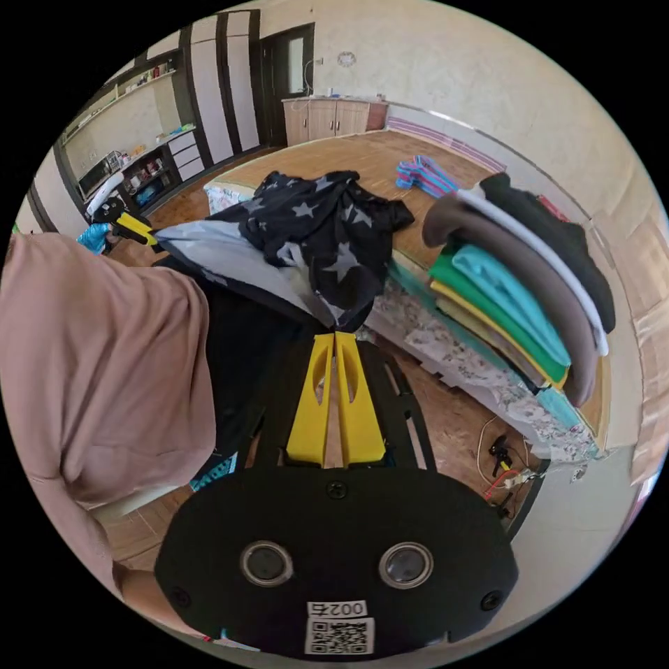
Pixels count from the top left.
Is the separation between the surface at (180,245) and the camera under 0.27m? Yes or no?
no
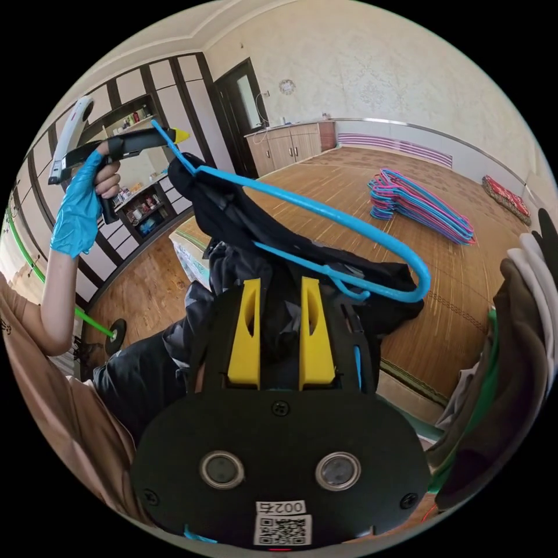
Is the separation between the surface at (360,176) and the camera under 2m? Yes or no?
yes
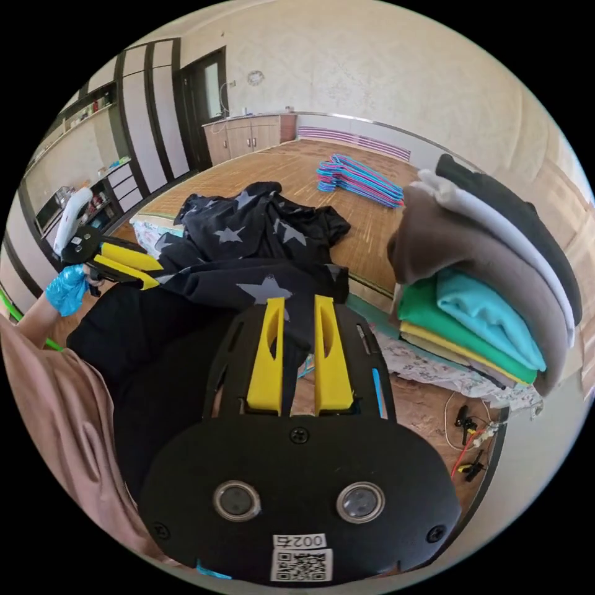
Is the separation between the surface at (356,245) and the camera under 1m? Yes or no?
yes
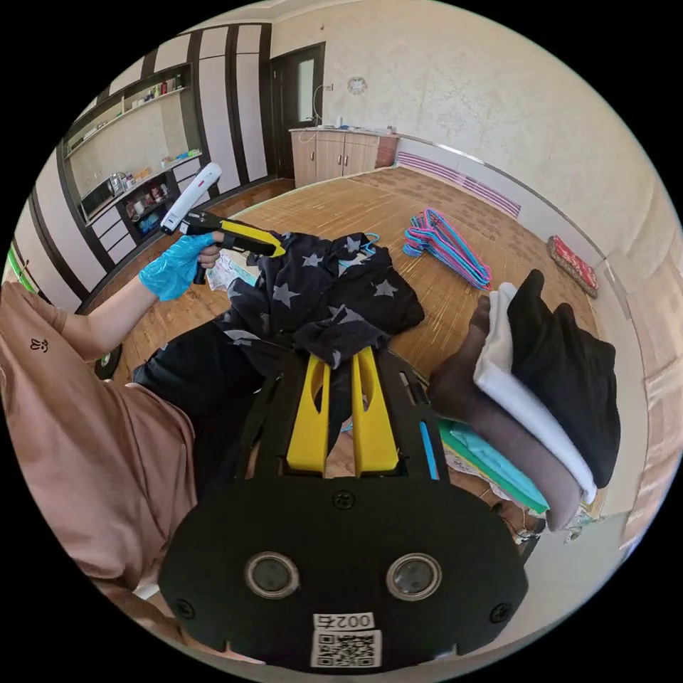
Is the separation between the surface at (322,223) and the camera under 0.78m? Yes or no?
no
